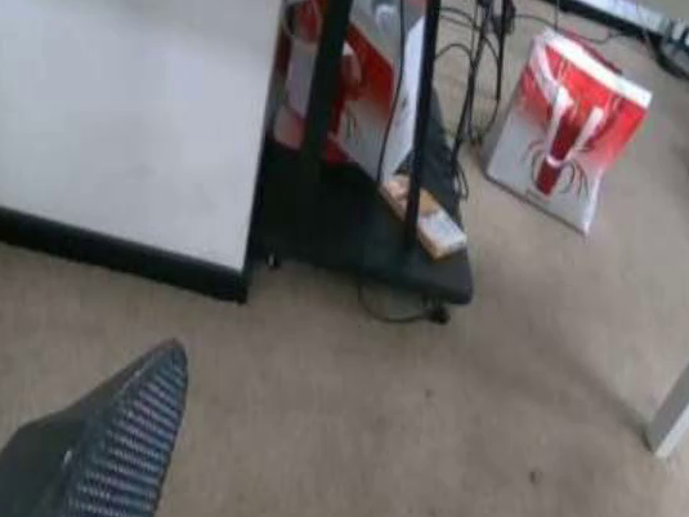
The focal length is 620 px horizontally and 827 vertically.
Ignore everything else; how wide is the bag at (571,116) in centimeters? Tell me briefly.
Around 27 centimetres, I'd say.
